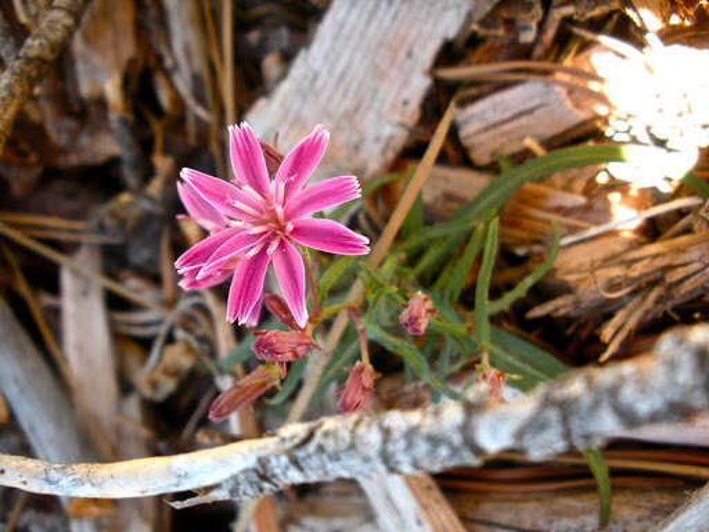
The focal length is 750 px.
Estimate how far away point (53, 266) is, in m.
0.157
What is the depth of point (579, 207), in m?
0.122
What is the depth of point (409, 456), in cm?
8.3
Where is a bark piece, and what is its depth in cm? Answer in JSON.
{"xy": [518, 119], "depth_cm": 12.3}
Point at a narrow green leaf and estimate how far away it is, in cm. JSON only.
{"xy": [485, 286], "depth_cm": 10.6}
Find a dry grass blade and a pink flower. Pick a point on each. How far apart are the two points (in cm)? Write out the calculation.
Dry grass blade: pixel (374, 261), depth ≈ 11.5 cm
Pink flower: pixel (263, 223), depth ≈ 9.5 cm
Difference across the image ≈ 1.5 cm
Depth difference = 11.5 - 9.5 = 2.0 cm
Straight-line distance = √(difference across the image² + depth difference²) = √(1.5² + 2.0²) = 2.5 cm
